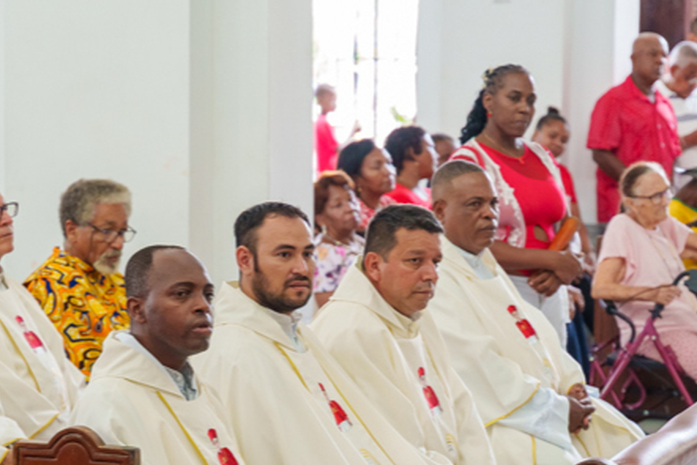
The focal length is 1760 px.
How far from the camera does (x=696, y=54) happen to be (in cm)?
1001

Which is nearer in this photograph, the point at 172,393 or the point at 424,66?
the point at 172,393

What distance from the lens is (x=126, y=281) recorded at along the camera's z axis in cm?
380

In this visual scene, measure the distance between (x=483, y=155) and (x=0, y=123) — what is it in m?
1.81

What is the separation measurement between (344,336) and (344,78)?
1050 cm

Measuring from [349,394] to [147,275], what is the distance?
85cm

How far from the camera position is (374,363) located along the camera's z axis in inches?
184

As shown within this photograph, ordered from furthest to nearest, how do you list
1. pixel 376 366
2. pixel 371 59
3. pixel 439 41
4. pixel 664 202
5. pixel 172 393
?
pixel 371 59 → pixel 439 41 → pixel 664 202 → pixel 376 366 → pixel 172 393

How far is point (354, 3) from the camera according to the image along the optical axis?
15.0 metres

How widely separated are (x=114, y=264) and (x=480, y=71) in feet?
14.5

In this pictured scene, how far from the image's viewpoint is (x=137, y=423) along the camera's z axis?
367 centimetres

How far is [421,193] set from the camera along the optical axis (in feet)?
26.9

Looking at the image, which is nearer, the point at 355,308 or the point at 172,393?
the point at 172,393

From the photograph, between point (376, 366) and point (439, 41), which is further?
point (439, 41)

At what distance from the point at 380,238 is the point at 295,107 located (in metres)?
1.51

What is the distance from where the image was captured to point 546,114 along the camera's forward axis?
363 inches

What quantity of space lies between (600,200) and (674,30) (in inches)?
153

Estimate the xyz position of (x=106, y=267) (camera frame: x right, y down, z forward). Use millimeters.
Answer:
(-756, 107, 5470)

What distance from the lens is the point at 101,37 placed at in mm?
5851

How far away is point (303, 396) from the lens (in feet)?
13.5

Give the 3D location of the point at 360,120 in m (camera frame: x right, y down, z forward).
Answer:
(0.10, -0.94, 14.92)

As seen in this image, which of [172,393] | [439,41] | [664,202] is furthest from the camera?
[439,41]

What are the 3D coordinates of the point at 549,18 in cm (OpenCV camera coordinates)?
(105, -112, 942)
